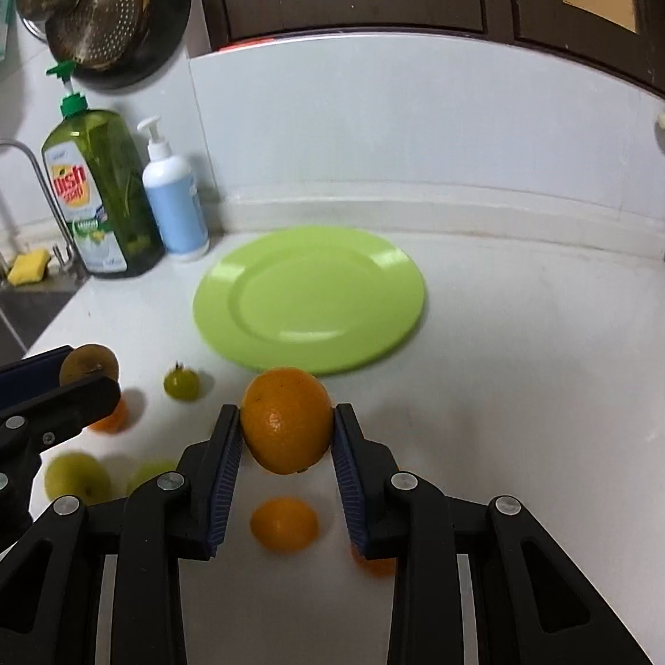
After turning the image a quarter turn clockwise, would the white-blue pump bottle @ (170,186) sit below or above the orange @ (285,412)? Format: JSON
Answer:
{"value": "above"}
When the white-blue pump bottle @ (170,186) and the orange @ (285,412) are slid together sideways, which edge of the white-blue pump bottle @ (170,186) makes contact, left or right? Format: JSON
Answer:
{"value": "right"}
